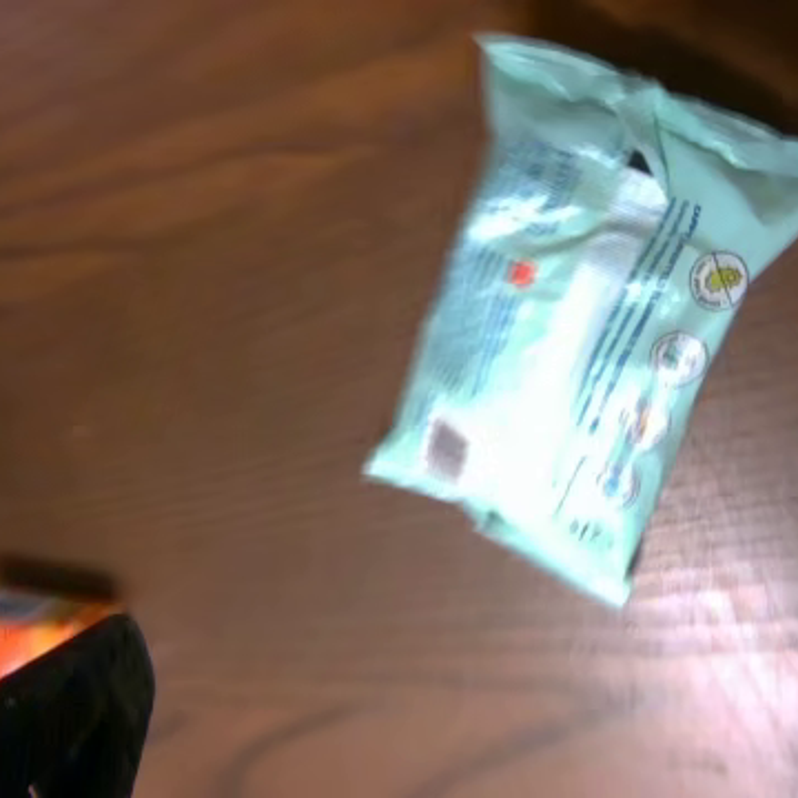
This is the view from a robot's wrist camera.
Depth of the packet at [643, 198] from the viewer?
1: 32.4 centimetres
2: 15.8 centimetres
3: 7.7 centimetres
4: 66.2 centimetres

2: 15.8 centimetres

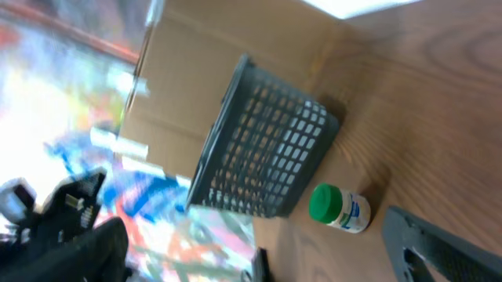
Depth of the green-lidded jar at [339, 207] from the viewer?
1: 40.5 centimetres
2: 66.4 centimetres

1: 40.5 centimetres

